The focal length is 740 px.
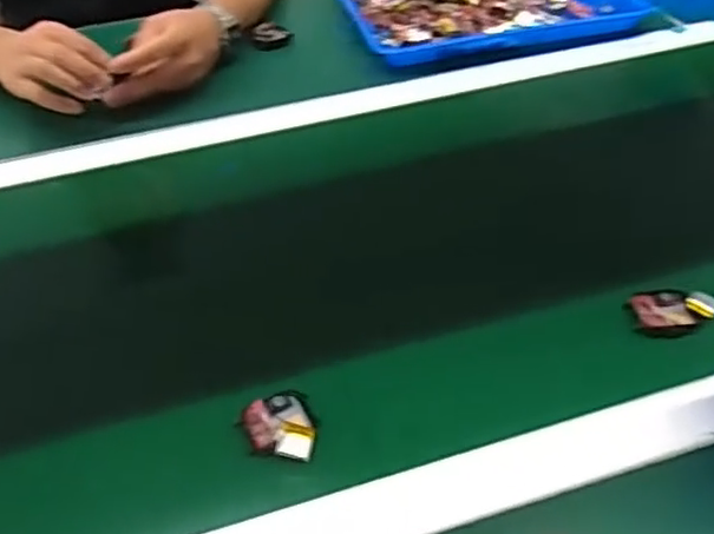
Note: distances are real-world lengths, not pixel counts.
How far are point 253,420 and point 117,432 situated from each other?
8.7 centimetres

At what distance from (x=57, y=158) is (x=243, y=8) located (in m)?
0.31

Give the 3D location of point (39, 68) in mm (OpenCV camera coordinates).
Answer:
(-295, -184, 683)

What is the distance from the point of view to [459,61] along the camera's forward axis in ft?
2.62

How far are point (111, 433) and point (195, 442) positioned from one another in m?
0.05

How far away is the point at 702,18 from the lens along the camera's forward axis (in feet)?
2.84

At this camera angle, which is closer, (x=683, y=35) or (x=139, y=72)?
(x=139, y=72)

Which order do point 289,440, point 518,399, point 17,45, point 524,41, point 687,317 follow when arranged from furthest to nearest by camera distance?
point 524,41 > point 17,45 > point 518,399 > point 687,317 > point 289,440

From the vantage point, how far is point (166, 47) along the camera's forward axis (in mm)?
730

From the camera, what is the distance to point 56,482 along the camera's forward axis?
45.4cm

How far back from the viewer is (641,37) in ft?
2.73

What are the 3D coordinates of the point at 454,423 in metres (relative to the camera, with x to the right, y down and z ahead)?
(0.073, 0.117, 0.556)

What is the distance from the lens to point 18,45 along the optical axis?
2.289 ft

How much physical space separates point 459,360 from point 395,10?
46.0 cm

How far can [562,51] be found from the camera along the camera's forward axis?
82.5 centimetres

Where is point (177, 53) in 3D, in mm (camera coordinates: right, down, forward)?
(-181, -215, 743)

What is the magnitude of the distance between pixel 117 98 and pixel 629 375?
559 millimetres

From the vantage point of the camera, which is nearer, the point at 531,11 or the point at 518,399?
the point at 518,399

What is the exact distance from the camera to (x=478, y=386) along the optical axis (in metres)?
0.56

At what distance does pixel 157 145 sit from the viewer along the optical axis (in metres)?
0.76

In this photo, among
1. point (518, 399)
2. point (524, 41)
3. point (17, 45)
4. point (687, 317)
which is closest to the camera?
point (687, 317)

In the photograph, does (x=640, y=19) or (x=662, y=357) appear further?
(x=640, y=19)

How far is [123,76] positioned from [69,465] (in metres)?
0.42
